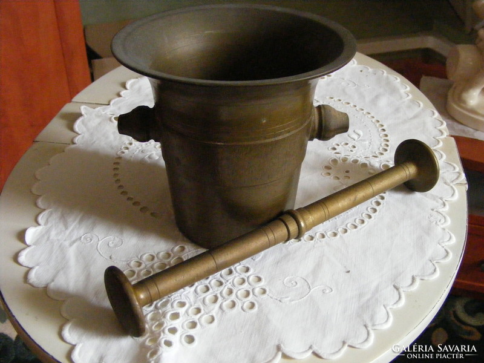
Bigger in real life: the brass pestle or the pestle disc head at (124, 301)? Tell me briefly.
The brass pestle comes out bigger.
Length of the straight line joining the brass pestle at (266, 236) and the pestle disc head at (124, 301)? Give it in cm. Tell me briefly.
Around 9.8 centimeters.
